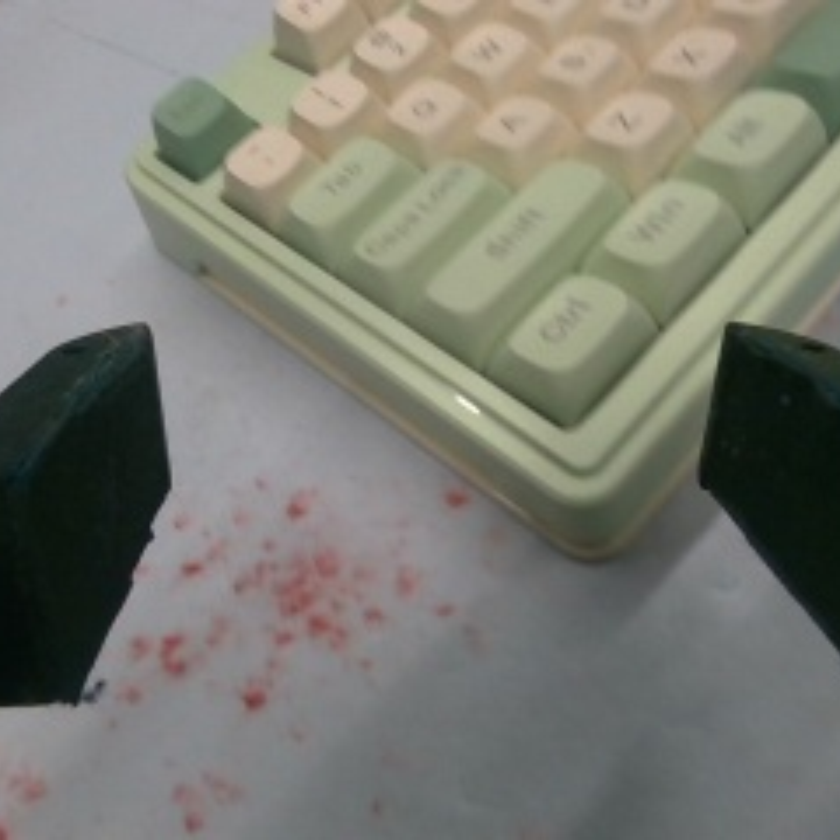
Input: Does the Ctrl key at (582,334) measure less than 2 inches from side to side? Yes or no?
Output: Yes
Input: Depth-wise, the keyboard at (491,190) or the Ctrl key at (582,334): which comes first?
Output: The Ctrl key
